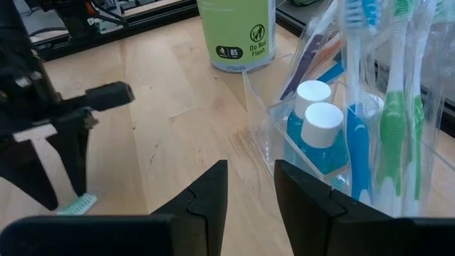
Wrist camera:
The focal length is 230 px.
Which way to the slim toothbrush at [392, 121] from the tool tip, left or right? Right
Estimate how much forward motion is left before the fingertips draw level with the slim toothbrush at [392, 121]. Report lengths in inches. 0.7 inches
